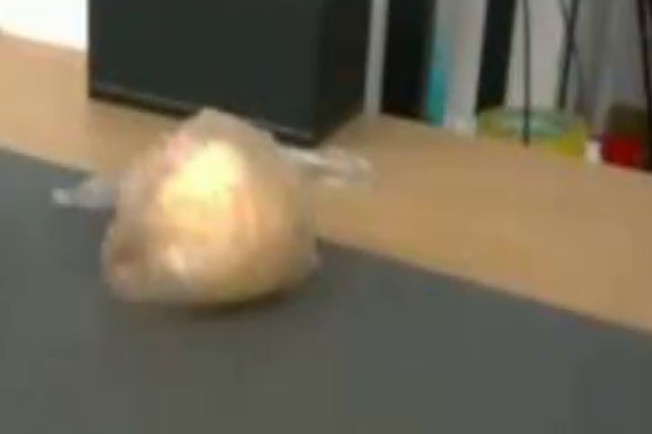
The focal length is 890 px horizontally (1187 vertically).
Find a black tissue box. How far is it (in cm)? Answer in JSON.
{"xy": [229, 31], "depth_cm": 66.8}
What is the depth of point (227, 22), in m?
0.667
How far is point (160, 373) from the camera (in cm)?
40.5
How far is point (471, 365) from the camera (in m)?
0.424
